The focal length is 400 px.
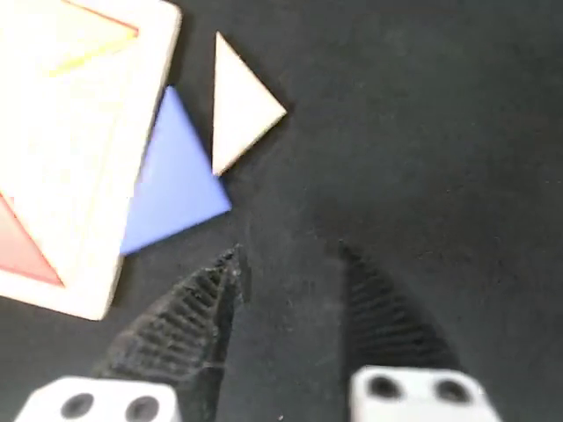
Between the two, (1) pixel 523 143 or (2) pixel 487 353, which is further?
(2) pixel 487 353

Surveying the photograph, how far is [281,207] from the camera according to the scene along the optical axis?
160mm

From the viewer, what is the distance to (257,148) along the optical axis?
0.505 ft

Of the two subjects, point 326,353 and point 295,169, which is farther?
point 326,353

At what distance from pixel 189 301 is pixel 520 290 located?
5.82 inches

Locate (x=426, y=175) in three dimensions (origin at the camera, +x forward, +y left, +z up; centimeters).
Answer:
(16.0, -6.0, 1.2)

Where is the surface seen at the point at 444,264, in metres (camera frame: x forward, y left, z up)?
(0.169, -0.071, -0.025)

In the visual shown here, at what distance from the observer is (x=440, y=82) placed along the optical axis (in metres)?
0.15

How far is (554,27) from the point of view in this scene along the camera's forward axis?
0.489 feet

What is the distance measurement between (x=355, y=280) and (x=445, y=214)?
0.07 m

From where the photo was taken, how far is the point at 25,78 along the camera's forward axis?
0.14 meters

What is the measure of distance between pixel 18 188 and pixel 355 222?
13.0cm

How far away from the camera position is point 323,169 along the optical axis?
15.7 cm

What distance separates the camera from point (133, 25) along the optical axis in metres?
0.14

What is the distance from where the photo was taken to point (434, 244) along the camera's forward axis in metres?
0.17

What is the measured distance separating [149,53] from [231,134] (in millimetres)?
39

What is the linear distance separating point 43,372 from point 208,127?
127 mm

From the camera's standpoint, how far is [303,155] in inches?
6.12

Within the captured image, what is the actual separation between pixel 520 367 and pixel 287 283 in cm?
11.6

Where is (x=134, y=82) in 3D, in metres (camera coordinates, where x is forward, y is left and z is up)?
(0.141, 0.050, 0.043)
